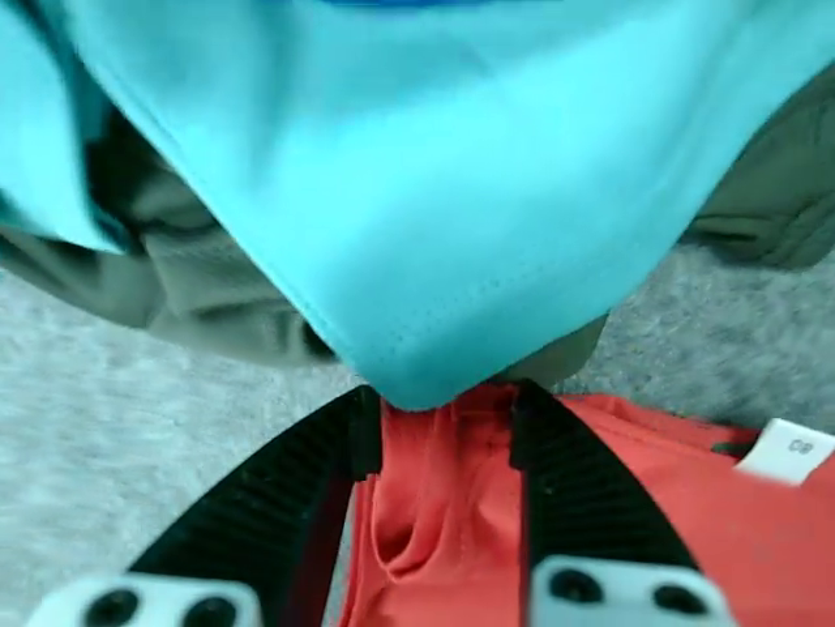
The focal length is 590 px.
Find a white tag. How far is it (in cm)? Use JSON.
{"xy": [788, 451], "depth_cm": 12.9}
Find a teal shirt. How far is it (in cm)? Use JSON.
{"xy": [432, 170], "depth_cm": 8.3}
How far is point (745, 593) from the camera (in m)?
0.14
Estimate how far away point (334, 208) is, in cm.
8.4
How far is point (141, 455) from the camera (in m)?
0.16
